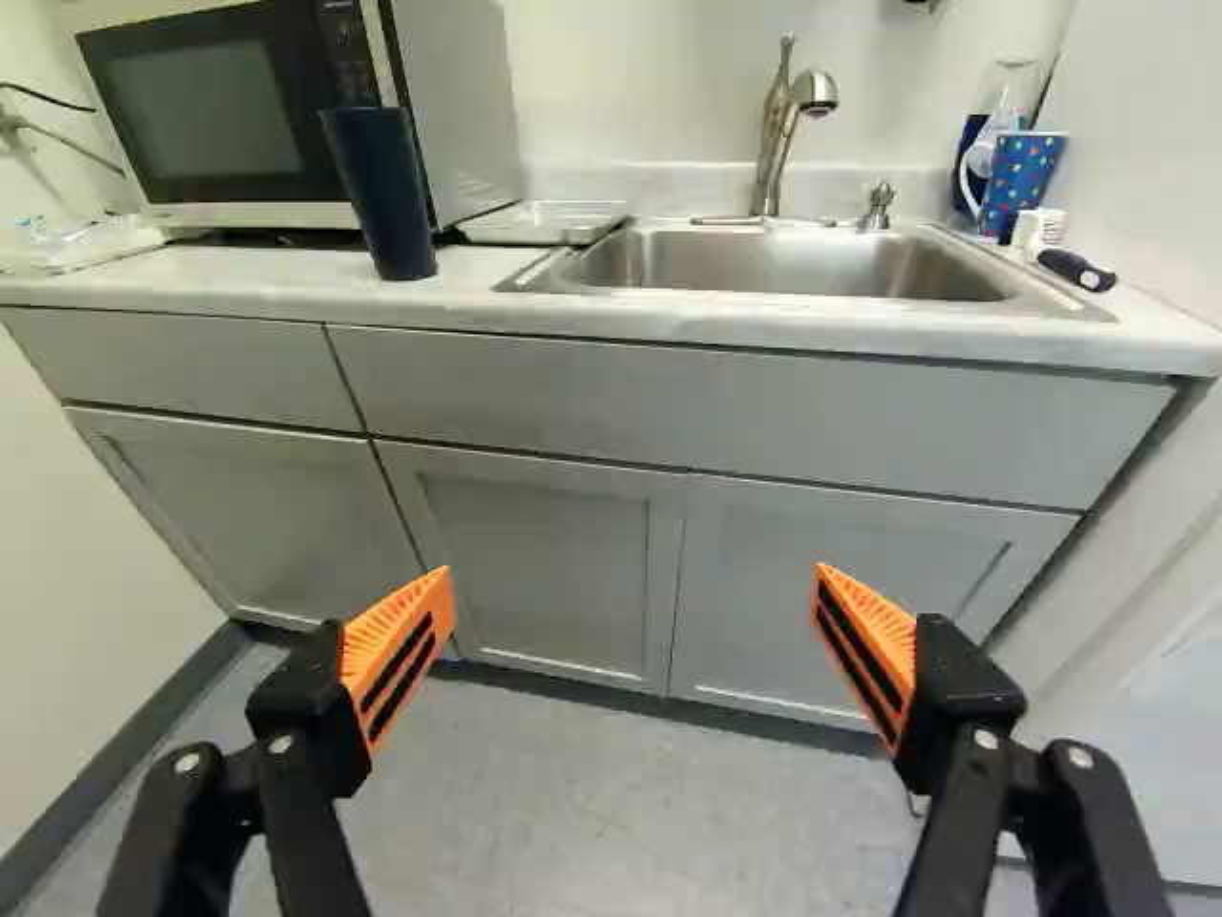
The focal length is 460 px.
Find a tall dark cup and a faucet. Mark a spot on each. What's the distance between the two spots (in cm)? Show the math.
Tall dark cup: pixel (384, 197), depth ≈ 49.8 cm
Faucet: pixel (781, 128), depth ≈ 71.1 cm
Offset in the image plane ≈ 56.4 cm
Depth offset = 71.1 − 49.8 = 21.3 cm
Straight-line distance = √(offset in the image plane² + depth offset²) = √(56.4² + 21.3²) = 60.3 cm
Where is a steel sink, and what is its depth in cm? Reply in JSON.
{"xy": [783, 264], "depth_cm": 82.8}
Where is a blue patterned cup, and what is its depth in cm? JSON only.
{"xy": [1022, 186], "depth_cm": 67.1}
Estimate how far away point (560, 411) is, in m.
0.555
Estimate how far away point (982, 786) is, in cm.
9.5
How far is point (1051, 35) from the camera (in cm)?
68.8
